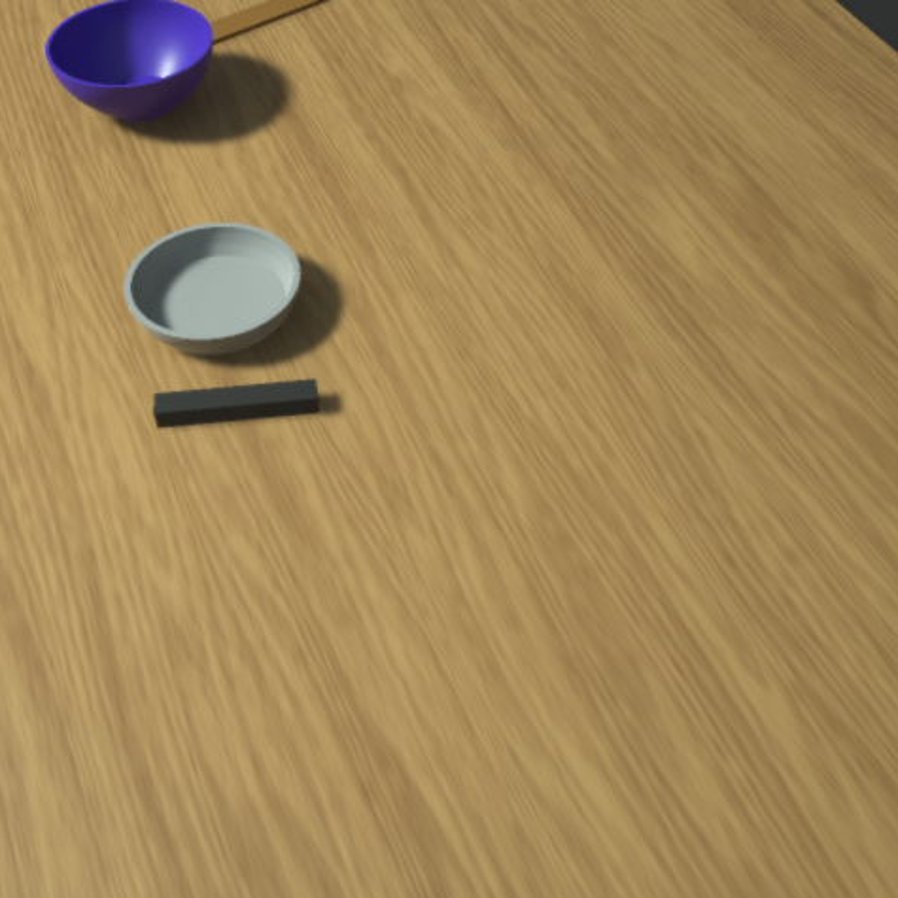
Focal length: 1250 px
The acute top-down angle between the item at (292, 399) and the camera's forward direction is 84°.
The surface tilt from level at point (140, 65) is 42°.
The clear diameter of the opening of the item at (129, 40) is 86 mm.
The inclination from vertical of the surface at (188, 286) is 90°.
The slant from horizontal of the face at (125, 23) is 67°.
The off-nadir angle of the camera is 41°.
